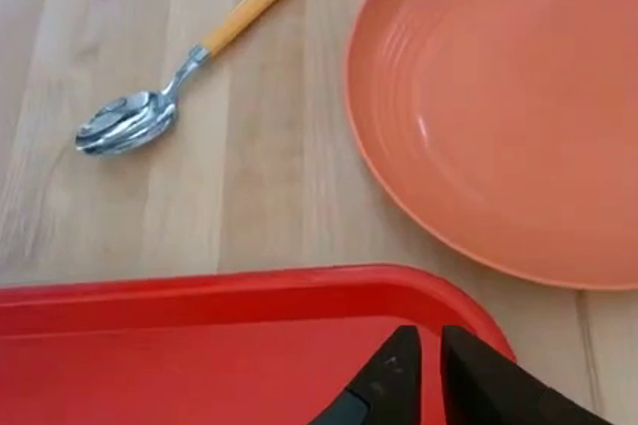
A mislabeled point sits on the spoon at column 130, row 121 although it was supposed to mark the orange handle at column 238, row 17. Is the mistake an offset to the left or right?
left
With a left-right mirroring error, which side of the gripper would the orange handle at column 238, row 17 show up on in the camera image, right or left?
right
